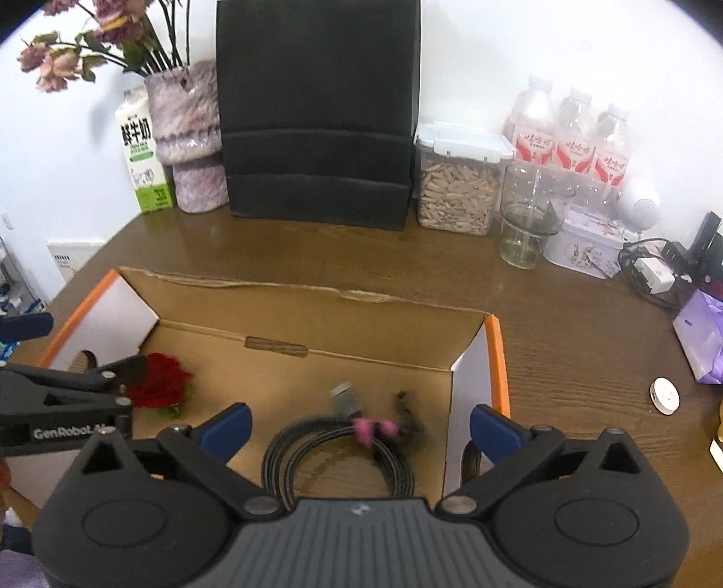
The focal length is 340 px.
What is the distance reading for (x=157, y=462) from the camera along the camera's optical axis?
2.89 inches

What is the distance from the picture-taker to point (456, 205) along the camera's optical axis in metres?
0.40

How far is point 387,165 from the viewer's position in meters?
0.37

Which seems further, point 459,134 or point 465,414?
point 459,134

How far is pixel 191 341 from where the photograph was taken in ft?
0.95

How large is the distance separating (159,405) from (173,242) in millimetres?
295

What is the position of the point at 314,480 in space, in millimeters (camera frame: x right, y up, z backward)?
(-32, -104, -211)

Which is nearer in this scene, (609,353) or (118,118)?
(609,353)

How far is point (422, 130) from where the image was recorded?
14.35 inches

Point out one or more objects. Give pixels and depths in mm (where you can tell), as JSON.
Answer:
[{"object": "black paper bag", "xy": [316, 113], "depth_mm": 340}, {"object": "glass", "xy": [524, 225]}]

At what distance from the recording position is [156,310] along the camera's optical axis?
0.955 feet

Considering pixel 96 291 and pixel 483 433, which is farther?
pixel 96 291

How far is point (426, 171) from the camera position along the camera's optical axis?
371 mm

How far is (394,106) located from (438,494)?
37.2 cm

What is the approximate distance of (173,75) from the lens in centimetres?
29.9

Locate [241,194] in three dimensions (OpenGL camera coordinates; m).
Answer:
(-0.173, 0.189, -0.434)

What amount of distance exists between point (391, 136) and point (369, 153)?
35 mm

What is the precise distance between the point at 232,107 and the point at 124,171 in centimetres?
43.1
